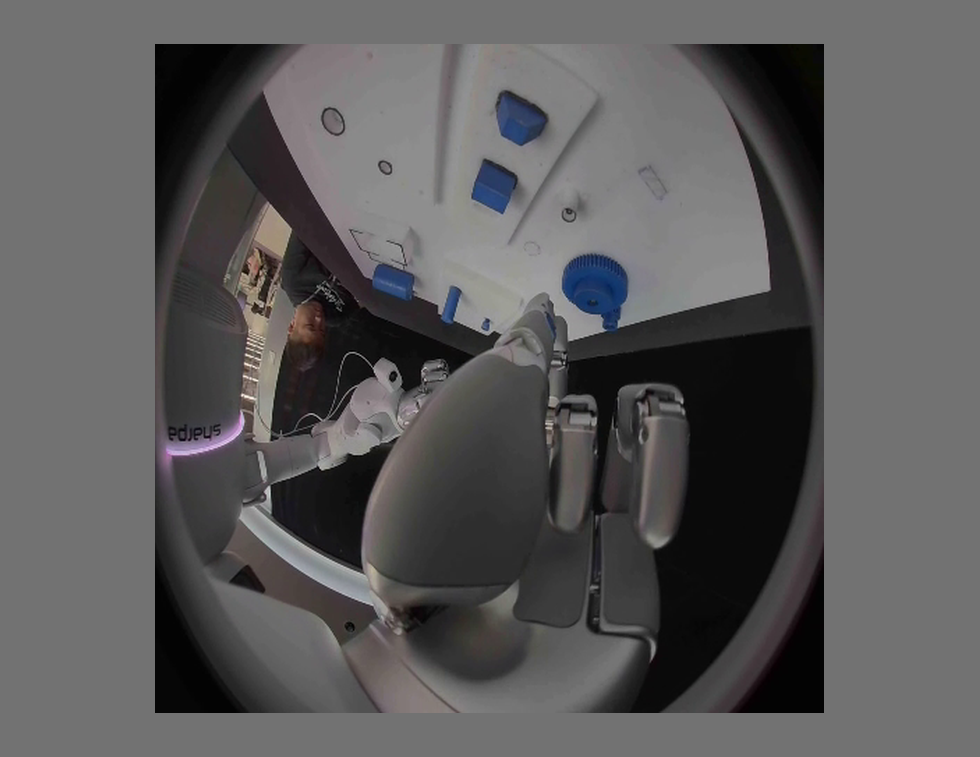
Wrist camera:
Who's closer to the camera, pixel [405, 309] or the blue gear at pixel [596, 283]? blue gear at pixel [596, 283]
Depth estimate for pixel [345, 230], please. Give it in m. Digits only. 0.172
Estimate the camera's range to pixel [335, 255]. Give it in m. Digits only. 0.260
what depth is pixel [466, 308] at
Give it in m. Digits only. 0.280
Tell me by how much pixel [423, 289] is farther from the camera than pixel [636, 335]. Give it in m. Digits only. 0.074
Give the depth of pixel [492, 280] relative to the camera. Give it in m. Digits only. 0.210
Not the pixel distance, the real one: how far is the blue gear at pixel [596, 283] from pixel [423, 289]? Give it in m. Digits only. 0.263
